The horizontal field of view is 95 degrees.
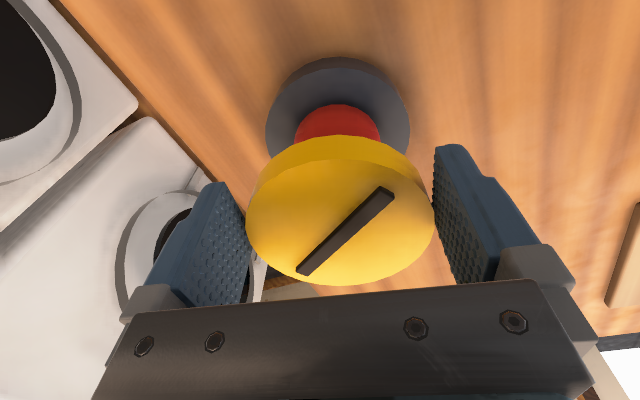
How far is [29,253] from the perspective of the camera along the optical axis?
1.981 feet

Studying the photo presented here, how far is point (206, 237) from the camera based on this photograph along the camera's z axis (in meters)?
0.106

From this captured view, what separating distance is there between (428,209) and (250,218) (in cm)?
7.7

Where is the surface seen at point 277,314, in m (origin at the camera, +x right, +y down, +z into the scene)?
(-0.010, 0.026, 0.066)

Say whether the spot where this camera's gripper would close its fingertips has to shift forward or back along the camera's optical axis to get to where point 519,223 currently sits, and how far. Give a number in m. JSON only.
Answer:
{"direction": "back", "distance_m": 0.053}

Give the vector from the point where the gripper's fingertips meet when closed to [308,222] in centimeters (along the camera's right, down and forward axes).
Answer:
(-1.1, 1.1, -0.1)

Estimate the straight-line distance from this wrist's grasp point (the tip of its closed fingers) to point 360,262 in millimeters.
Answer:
40

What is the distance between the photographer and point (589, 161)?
226 millimetres

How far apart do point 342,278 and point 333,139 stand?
0.261ft

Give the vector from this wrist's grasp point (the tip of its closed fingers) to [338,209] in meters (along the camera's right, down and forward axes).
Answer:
(0.002, 0.005, -0.007)

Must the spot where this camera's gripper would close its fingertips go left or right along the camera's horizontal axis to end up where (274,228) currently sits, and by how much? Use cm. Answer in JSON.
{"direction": "left", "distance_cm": 2.6}

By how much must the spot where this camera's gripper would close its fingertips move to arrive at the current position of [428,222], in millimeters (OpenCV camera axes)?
(42, 11, -3)

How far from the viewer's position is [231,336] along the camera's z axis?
2.56 inches

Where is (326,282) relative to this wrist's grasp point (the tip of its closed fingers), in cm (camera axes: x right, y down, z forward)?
(-0.2, 4.7, 3.2)

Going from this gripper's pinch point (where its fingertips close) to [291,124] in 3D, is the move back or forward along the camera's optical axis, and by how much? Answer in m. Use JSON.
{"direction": "forward", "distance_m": 0.057}

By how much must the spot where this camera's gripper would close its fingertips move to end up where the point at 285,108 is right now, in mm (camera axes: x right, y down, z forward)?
(-27, -56, 50)

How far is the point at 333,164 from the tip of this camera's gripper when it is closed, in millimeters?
26

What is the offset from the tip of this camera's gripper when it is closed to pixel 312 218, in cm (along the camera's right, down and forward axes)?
(-0.9, 0.9, -0.3)

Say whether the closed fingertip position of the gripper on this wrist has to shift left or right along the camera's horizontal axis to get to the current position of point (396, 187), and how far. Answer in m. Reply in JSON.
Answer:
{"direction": "right", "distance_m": 0.025}

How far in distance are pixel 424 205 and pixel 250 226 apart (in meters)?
0.077
